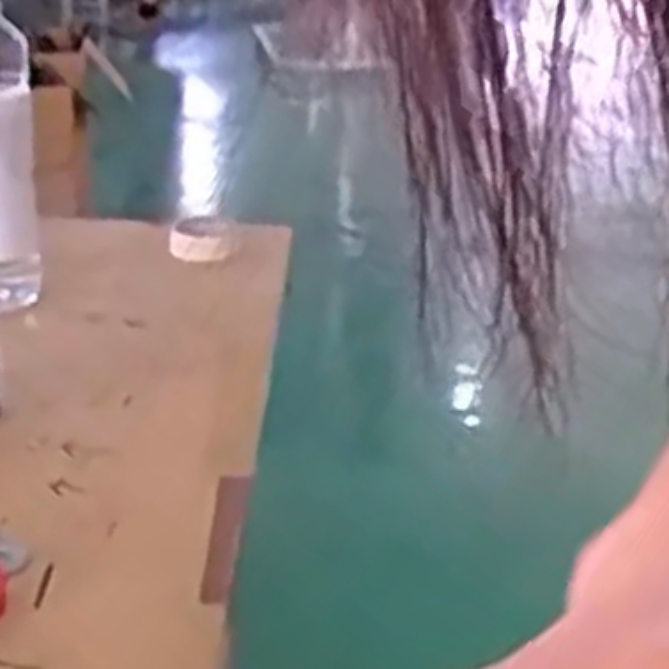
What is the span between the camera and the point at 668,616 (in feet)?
0.653

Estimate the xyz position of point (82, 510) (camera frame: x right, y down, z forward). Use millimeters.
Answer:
(-123, 85, 631)

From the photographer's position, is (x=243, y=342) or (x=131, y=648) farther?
(x=243, y=342)

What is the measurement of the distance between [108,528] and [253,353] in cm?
23.4

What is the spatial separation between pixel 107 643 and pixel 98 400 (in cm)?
24.5

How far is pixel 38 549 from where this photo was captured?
605 millimetres

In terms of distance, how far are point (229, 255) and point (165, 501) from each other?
427mm

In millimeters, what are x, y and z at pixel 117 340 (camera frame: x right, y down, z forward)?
(-141, 4, 849)

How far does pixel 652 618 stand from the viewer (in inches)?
7.88

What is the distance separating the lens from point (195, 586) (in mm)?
588

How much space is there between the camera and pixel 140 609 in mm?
566

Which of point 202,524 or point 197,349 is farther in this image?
point 197,349

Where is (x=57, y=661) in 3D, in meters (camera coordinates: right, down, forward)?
(-0.113, 0.133, 0.523)

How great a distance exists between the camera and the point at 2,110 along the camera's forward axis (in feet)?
2.782

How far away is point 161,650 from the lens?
0.537m

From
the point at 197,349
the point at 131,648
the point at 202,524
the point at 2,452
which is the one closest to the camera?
the point at 131,648

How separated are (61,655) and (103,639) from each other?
2.0 centimetres

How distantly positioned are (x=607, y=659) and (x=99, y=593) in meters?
0.417

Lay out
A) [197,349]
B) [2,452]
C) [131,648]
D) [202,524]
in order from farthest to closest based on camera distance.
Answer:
[197,349]
[2,452]
[202,524]
[131,648]

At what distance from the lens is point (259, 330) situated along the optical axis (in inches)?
34.09

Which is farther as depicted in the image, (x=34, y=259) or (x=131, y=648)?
(x=34, y=259)

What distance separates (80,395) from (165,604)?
8.88 inches

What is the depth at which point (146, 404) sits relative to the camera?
29.90 inches
